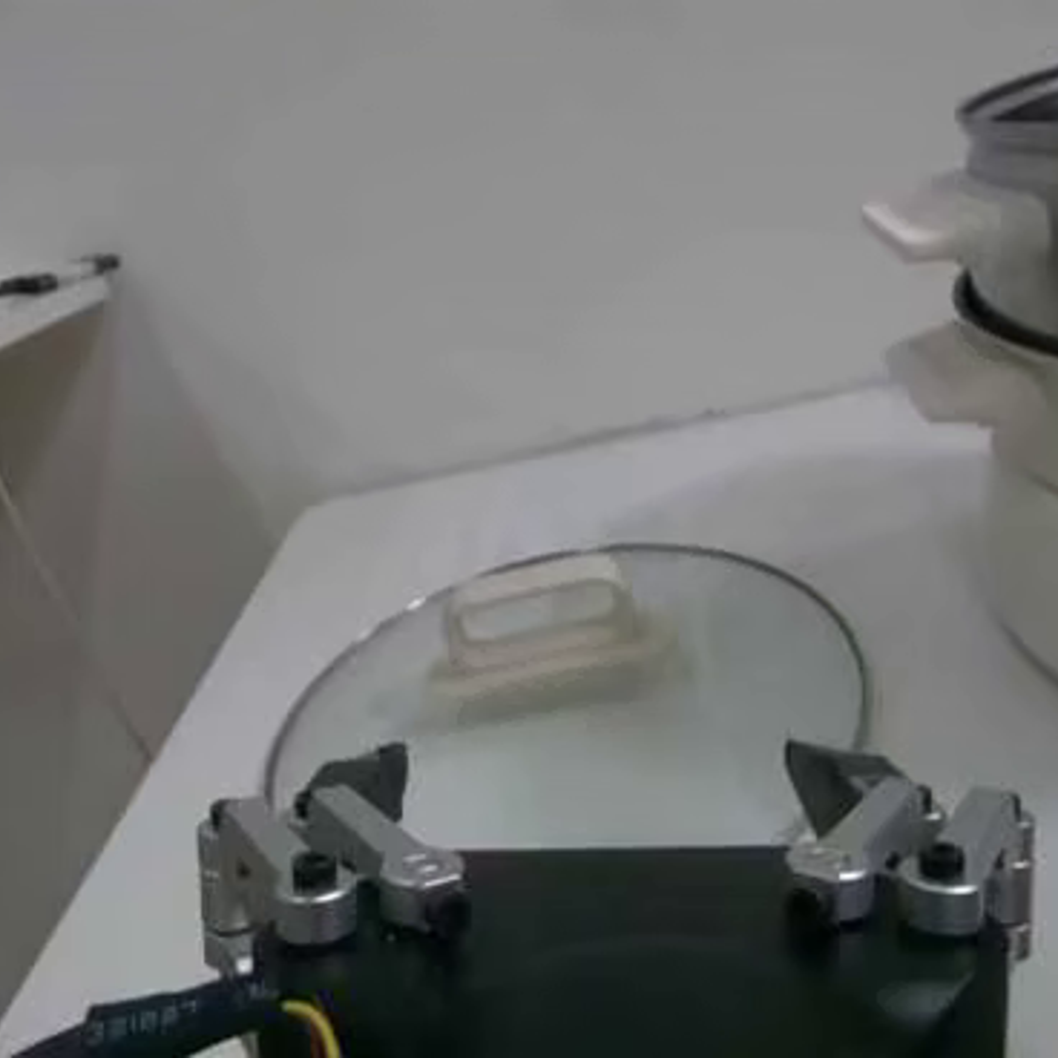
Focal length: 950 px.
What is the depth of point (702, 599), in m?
0.505
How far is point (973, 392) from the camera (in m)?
0.337
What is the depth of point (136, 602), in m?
0.833
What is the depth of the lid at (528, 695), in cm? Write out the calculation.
Physical size ≈ 28.5 cm
Opposite edges: (303, 695), (866, 695)
Size in the image = 866 - 303 = 563 px
Depth = focal length · physical size / size in the image = 950 · 28.5 / 563 = 48.1 cm
